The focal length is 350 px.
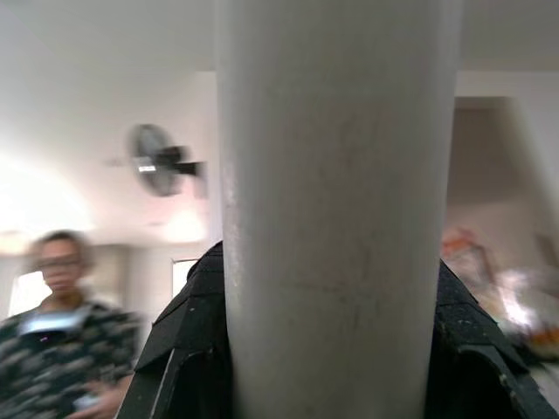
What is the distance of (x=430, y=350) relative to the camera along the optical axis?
0.201 ft

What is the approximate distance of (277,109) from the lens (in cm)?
5.5

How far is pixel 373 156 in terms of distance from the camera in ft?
0.18

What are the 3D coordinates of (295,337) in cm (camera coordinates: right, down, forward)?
(0.2, 2.0, 5.4)

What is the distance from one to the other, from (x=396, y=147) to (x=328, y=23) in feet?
0.07

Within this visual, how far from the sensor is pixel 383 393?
0.186ft

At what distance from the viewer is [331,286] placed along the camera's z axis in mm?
53

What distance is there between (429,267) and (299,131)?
0.03 meters

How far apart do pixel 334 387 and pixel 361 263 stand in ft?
0.07

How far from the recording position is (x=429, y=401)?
0.203ft

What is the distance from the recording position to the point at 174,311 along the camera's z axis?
0.07m

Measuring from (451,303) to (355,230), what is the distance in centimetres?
2.9

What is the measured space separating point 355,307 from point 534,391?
3.0cm

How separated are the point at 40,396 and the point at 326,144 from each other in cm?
123.6

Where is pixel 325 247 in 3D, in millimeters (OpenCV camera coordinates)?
(7, 6, 53)

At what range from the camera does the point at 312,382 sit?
0.06 meters

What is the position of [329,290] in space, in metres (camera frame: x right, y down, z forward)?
(0.007, 0.013, 0.053)

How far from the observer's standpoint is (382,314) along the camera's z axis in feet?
0.18
